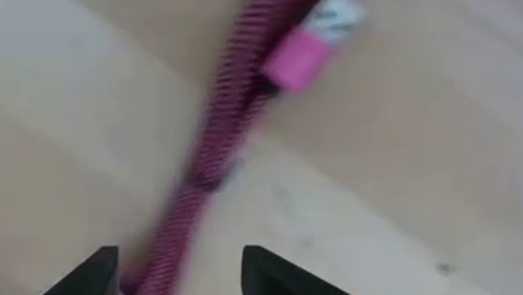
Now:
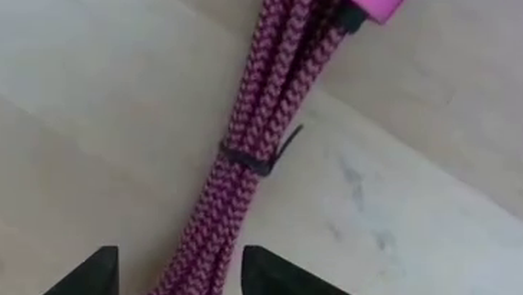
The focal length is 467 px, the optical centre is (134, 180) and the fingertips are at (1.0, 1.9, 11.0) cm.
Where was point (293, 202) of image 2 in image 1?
[240, 211]
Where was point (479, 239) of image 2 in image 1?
[373, 246]
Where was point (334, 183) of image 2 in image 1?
[270, 199]
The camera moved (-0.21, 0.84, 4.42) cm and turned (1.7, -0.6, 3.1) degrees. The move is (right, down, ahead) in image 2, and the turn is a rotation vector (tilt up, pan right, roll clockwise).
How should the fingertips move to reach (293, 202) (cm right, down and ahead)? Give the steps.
Match in image 1: (240, 211)
Lens distortion: small
Without the rotation = (240, 211) rotated by (-1.7, 0.6, -3.1) degrees = (247, 219)
Parallax in x = 247 - 293 = -46 px
Pixels from centre = 247 - 134 = 113 px
Depth = (focal length × move right - pixels from centre × move ahead) / parallax = (467 × (-0.21) - 113 × 4.42) / (-46) = (-98.07 - 499.46) / (-46) = -597.53 / (-46) = 13.0 cm
Right of the camera = (x - centre x) × depth / focal length = (293 - 134) × 13.0 / 467 = 4.4 cm
Down from the camera = (y - centre y) × depth / focal length = (202 - 180) × 13.0 / 467 = 0.6 cm
From the fingertips = (right, down, depth) - fingertips = (4.4, 0.6, 13.0) - (1.0, 1.9, 11.0) = (3.4, -1.3, 2.0) cm
Is that point where the fingertips would close? no
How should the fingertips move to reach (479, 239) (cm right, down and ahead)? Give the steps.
Match in image 1: (373, 246)
Lens distortion: small
Without the rotation = (373, 246) rotated by (-1.7, 0.6, -3.1) degrees = (384, 247)
Parallax in x = 384 - 479 = -95 px
Pixels from centre = 384 - 134 = 250 px
Depth = (focal length × move right - pixels from centre × move ahead) / parallax = (467 × (-0.21) - 250 × 4.42) / (-95) = (-98.07 - 1105) / (-95) = -1203.07 / (-95) = 12.7 cm
Right of the camera = (x - centre x) × depth / focal length = (479 - 134) × 12.7 / 467 = 9.4 cm
Down from the camera = (y - centre y) × depth / focal length = (239 - 180) × 12.7 / 467 = 1.6 cm
From the fingertips = (right, down, depth) - fingertips = (9.4, 1.6, 12.7) - (1.0, 1.9, 11.0) = (8.4, -0.3, 1.7) cm
Is that point where the fingertips would close? no
